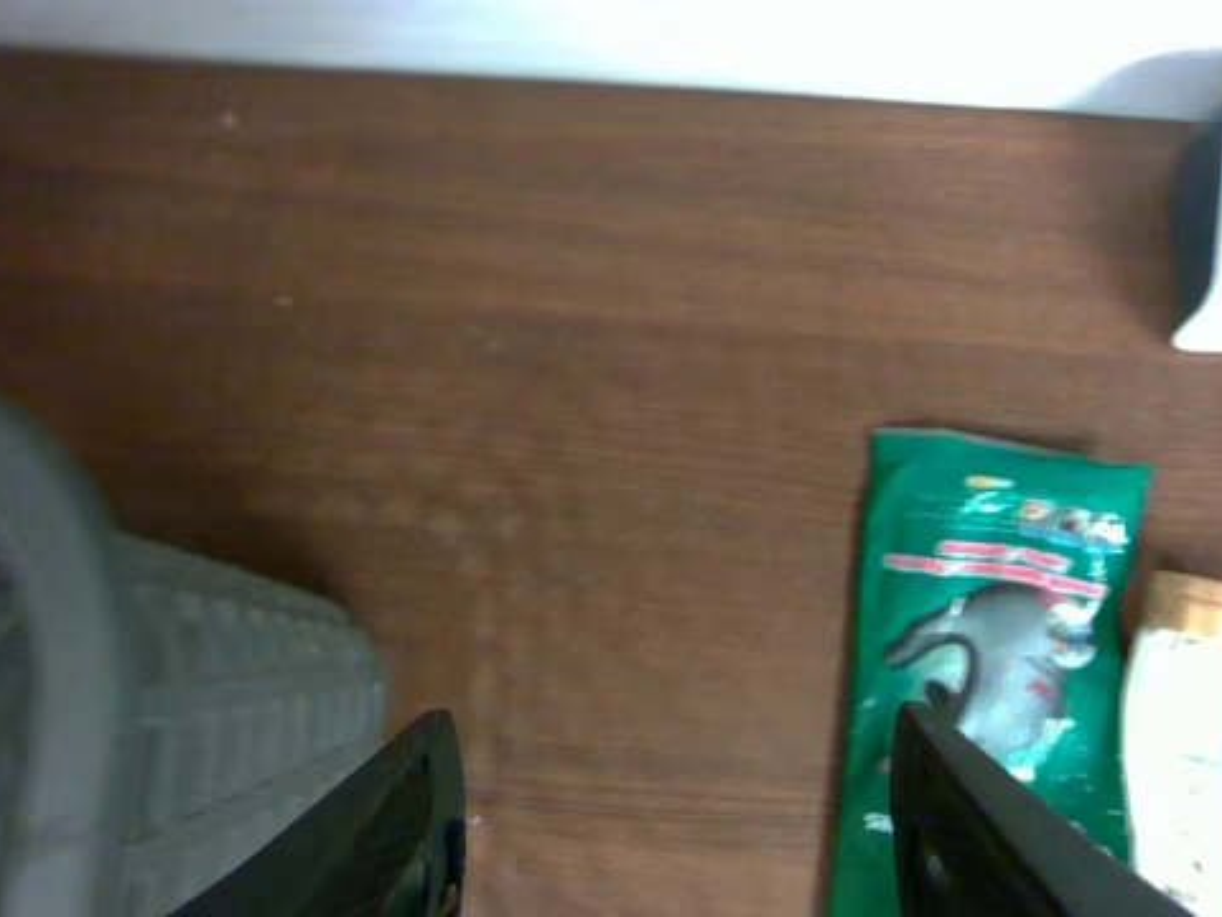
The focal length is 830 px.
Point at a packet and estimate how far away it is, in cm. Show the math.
Position in the image: (999, 526)
Endpoints: (854, 671), (1118, 690)
Size in the image = √((1118 - 854)² + (690 - 671)²) = 265 px
Physical size ≈ 12.8 cm
Depth = focal length · physical size / size in the image = 830 · 12.8 / 265 = 40.1 cm
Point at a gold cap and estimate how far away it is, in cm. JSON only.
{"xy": [1202, 607], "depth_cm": 38.6}
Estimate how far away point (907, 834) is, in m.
0.096
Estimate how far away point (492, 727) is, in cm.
43.0
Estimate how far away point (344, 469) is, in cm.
46.1
